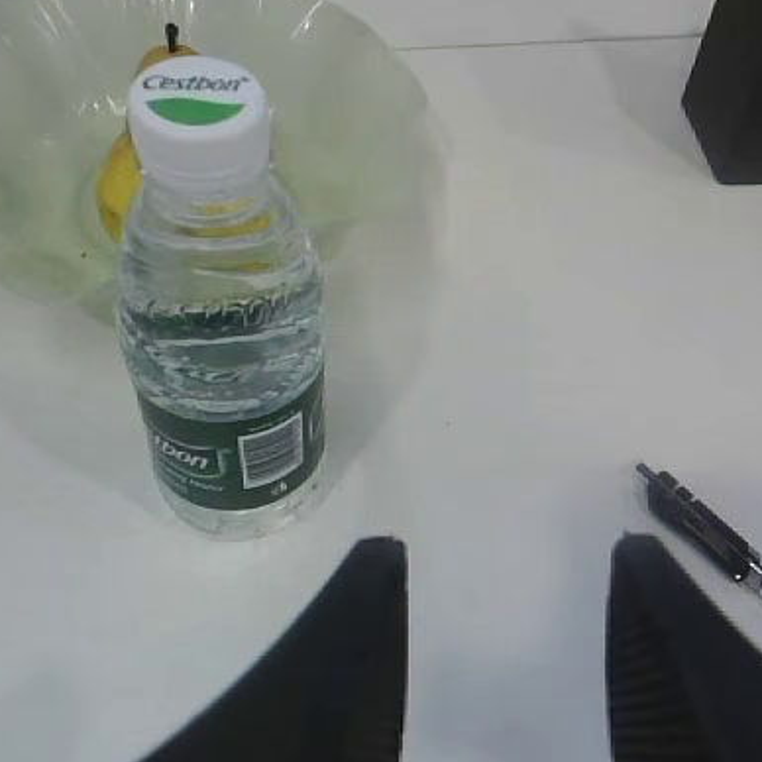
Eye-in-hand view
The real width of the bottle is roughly 5 cm.
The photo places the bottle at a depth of 26 cm.
